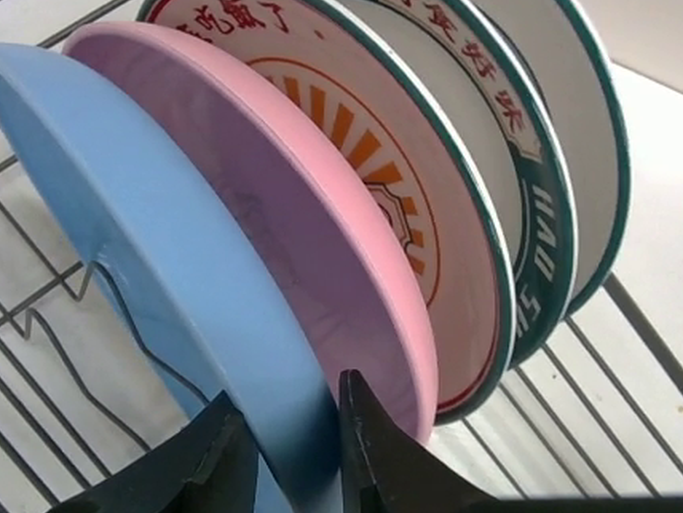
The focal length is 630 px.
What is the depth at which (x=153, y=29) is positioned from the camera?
176 millimetres

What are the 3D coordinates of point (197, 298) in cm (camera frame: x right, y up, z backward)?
(-2.7, -0.8, -11.7)

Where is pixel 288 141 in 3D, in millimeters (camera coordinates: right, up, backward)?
(-13, 28, -155)

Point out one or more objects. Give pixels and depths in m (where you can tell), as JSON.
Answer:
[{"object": "pink plate", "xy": [286, 221]}, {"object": "patterned white plates", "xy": [444, 187], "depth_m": 0.193}]

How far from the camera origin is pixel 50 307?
1.047ft

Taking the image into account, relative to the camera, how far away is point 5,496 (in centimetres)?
29.8

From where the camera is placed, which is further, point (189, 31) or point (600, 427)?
point (600, 427)

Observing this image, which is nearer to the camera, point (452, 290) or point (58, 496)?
point (452, 290)

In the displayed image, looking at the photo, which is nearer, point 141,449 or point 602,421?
point 141,449

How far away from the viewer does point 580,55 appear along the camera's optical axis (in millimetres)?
195

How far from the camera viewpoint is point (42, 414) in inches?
12.19

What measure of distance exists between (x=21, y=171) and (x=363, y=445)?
0.296 meters

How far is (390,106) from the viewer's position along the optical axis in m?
0.189

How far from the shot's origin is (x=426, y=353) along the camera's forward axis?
0.566 feet

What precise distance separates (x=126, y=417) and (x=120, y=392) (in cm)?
1.4

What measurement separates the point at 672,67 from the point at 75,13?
0.376m

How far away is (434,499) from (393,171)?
15.4 centimetres

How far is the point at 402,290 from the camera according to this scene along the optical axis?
0.165m
